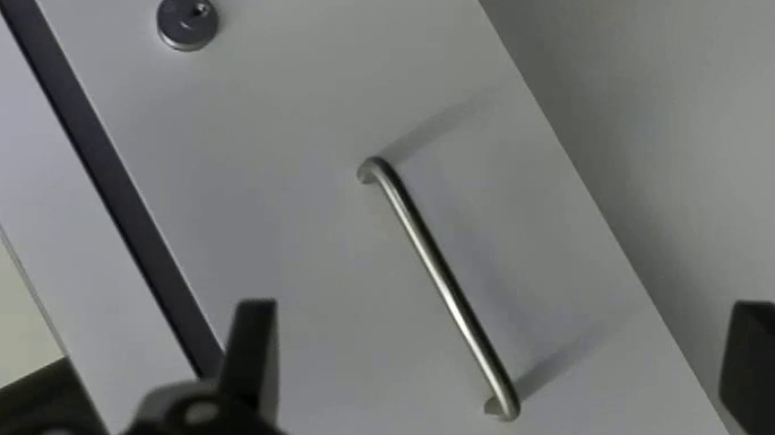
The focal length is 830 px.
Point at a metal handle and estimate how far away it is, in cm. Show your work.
Pixel: (504, 406)
Edges: (369, 159), (511, 420)
Span in the image = √((511 - 369)² + (420 - 159)²) = 297 px
Physical span ≈ 11.3 cm
Distance from the camera = focal length · physical span / span in the image = 830 · 11.3 / 297 = 31.6 cm
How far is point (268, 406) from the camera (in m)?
0.135
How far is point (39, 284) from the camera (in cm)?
31.8
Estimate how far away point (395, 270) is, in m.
0.328
